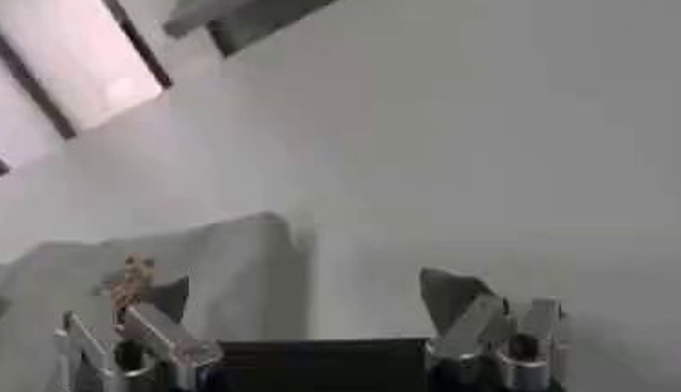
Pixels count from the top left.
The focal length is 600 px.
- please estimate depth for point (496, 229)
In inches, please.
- About 10.4 in.
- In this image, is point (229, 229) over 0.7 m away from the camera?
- No.
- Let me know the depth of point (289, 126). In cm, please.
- About 42.6 cm.
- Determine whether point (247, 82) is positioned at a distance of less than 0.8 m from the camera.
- Yes.
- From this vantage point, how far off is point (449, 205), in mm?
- About 289 mm.
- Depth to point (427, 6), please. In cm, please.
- About 47.1 cm.
